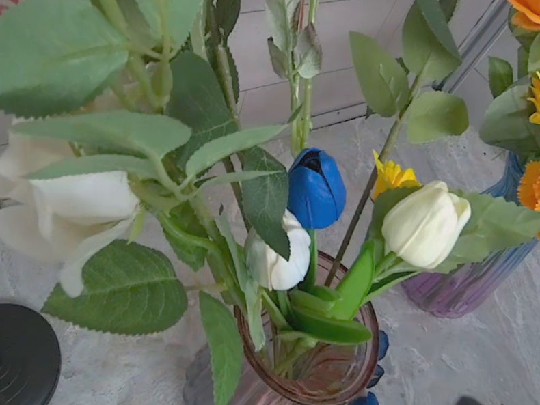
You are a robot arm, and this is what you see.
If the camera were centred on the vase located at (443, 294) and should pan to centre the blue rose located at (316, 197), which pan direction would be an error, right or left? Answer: right
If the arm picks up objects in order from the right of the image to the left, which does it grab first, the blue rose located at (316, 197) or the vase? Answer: the vase
